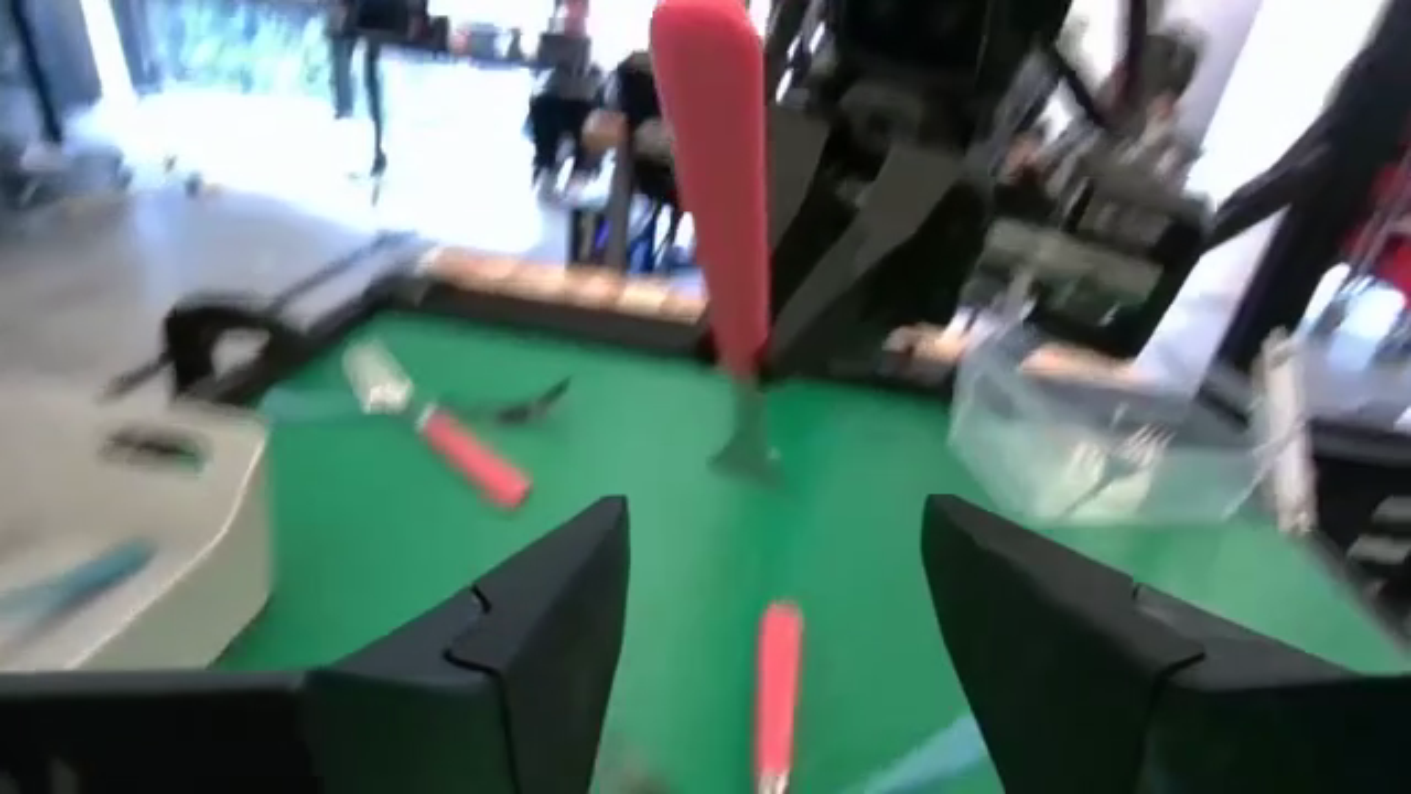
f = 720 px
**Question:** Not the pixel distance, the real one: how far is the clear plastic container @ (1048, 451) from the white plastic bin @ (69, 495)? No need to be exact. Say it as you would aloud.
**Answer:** fifty-three centimetres

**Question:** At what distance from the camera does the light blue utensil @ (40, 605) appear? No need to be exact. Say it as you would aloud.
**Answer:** thirty centimetres

